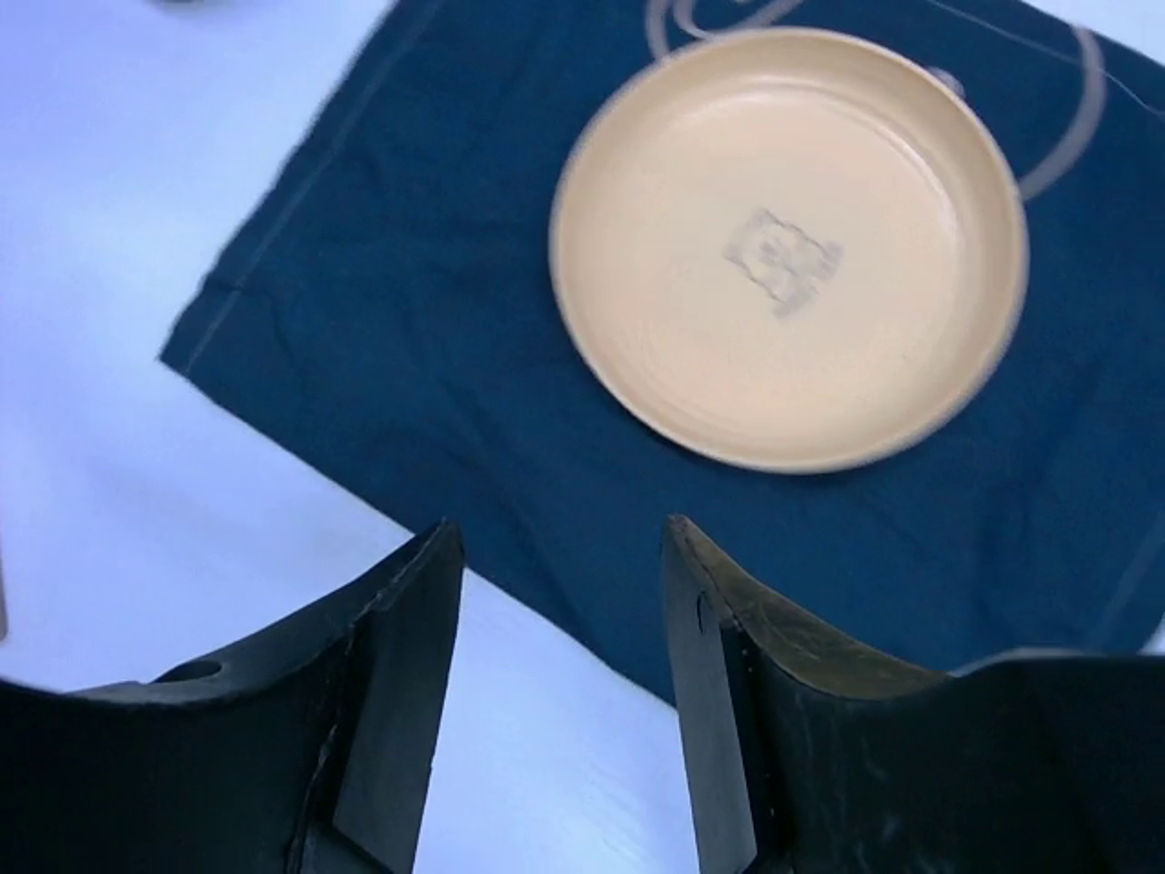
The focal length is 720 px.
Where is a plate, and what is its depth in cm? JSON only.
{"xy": [790, 232], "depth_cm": 32.9}
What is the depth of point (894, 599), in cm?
30.6
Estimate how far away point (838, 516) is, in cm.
31.3
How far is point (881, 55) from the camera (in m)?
0.316
